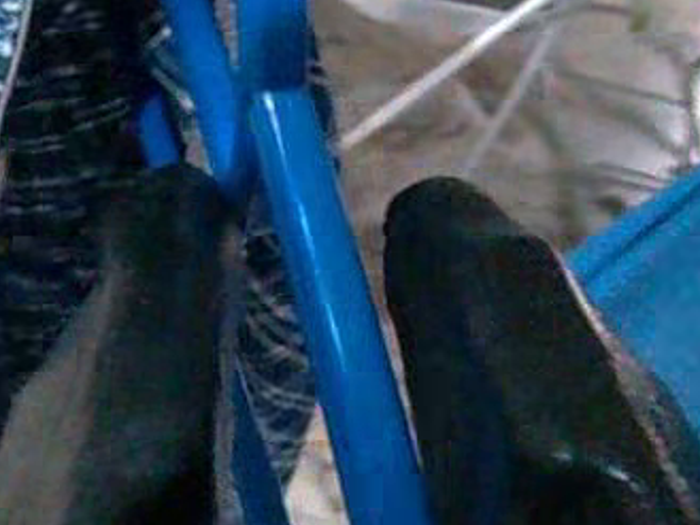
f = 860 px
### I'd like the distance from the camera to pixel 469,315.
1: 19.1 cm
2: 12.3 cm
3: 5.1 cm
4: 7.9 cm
4

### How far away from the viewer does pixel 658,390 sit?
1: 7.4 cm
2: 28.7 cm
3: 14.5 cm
1

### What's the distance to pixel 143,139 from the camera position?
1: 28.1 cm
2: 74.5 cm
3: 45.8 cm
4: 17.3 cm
4

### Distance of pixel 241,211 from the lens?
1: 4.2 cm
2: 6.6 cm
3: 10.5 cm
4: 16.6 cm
3

